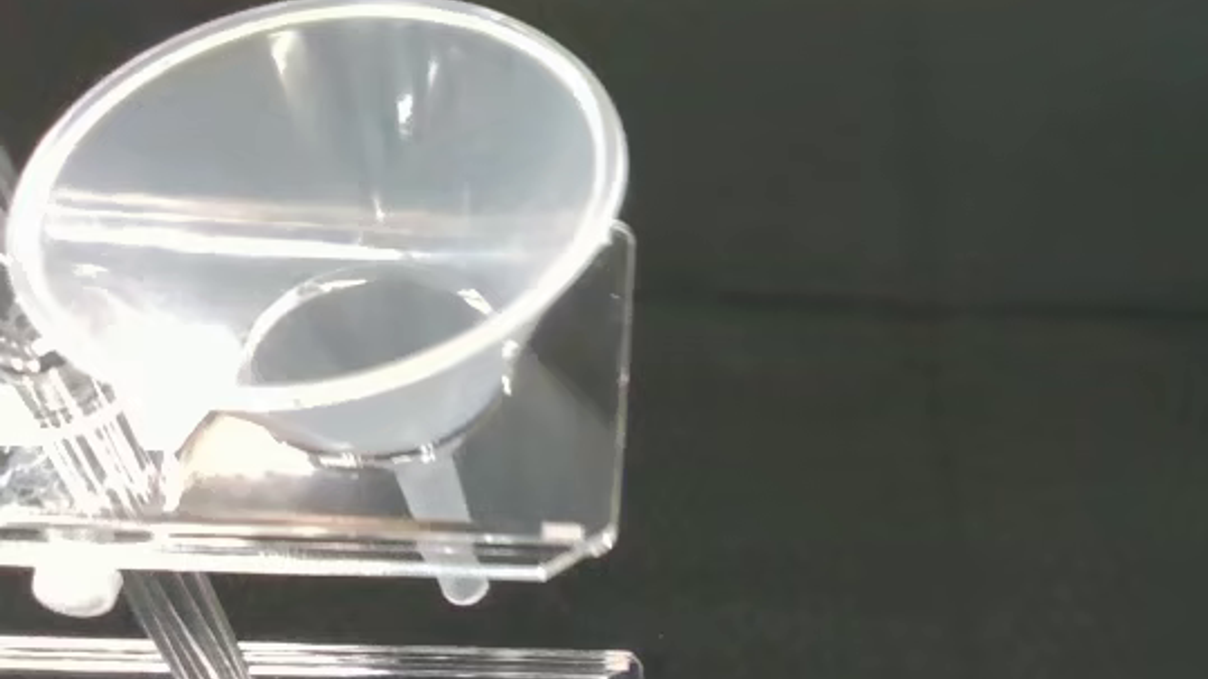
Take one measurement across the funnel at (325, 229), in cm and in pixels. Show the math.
Actual size ≈ 8.3 cm
Opposite edges: (36, 154), (563, 292)
Size in the image = √((563 - 36)² + (292 - 154)²) = 545 px
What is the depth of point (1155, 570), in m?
0.45
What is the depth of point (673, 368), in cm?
48.9
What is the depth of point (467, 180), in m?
0.24
